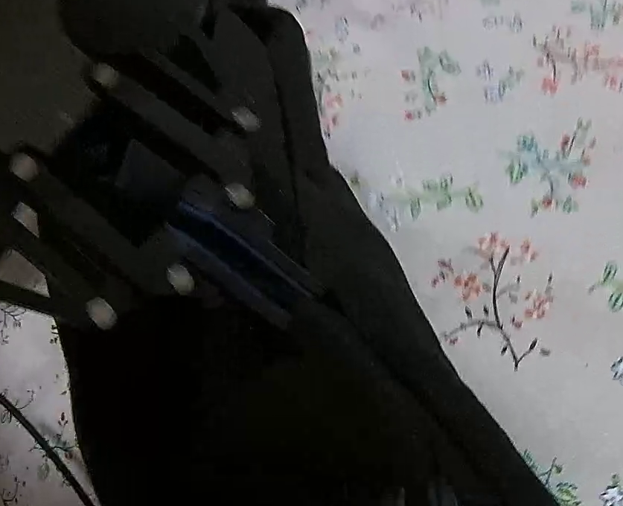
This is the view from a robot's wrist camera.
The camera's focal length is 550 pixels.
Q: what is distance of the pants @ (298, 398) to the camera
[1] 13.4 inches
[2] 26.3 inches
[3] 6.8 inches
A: 3
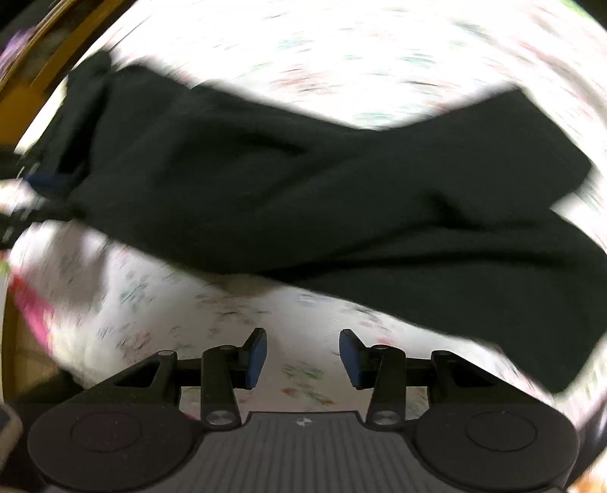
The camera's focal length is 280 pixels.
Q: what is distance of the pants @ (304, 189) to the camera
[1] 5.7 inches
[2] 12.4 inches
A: 1
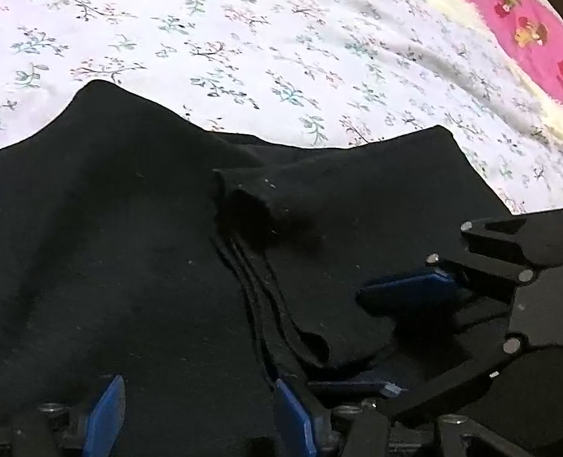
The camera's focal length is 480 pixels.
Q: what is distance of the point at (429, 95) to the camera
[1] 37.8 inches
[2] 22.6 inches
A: 2
